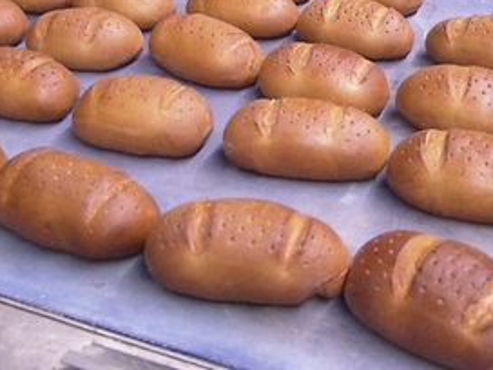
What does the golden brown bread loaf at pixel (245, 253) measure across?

0.13 m.

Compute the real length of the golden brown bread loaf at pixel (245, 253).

0.26 m.

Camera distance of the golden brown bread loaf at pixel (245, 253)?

1.25 m.

